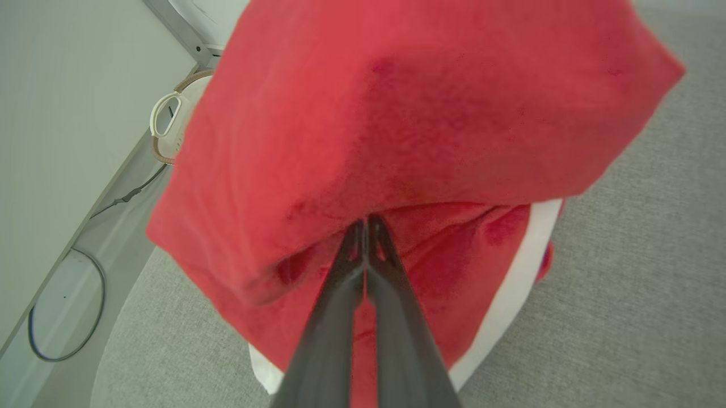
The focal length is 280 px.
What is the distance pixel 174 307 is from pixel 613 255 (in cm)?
23.6

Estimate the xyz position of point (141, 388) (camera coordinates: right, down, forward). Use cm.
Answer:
(-12.9, 11.4, 15.7)

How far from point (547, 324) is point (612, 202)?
0.07 meters

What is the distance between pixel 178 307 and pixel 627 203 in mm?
249

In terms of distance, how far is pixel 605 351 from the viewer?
106 millimetres

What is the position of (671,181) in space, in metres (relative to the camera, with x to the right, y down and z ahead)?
(0.145, -0.007, 0.122)

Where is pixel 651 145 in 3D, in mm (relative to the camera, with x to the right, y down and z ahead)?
(144, -25, 131)

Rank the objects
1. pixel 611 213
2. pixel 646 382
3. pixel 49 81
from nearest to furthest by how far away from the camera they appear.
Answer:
1. pixel 646 382
2. pixel 611 213
3. pixel 49 81

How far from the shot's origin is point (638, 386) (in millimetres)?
99

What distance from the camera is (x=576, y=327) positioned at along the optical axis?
4.40 inches

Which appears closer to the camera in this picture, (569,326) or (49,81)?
(569,326)

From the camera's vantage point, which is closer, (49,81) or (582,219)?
(582,219)

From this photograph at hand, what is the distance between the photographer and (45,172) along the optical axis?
502mm

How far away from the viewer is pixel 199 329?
16.4 centimetres

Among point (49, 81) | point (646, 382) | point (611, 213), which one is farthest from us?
point (49, 81)

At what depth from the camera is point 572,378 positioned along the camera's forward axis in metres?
0.11

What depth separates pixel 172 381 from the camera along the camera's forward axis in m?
0.16

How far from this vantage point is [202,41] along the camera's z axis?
2.281 feet

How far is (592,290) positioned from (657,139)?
0.09 m

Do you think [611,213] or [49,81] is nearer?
[611,213]

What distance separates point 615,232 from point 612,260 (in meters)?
0.01

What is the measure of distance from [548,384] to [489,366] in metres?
0.02

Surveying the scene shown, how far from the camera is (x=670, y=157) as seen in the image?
12.7 centimetres
